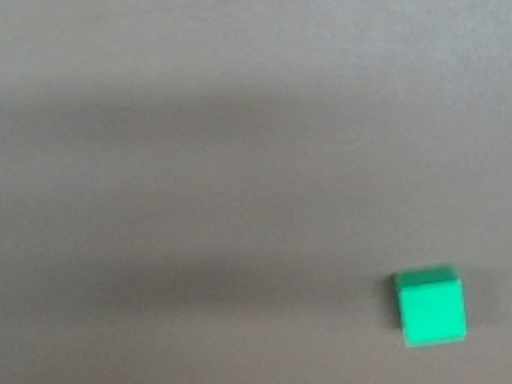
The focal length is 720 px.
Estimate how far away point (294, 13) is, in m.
0.39
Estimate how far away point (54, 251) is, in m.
0.43
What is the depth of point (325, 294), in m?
0.44
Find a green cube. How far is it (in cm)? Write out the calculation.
Pixel: (431, 295)
Opposite edges: (426, 267), (437, 344)
Span in pixels = sqrt((437 - 426)^2 + (344 - 267)^2) = 78 px
Real span ≈ 4.5 cm
Depth = focal length * real span / span in pixels = 720 * 4.5 / 78 = 41.5 cm
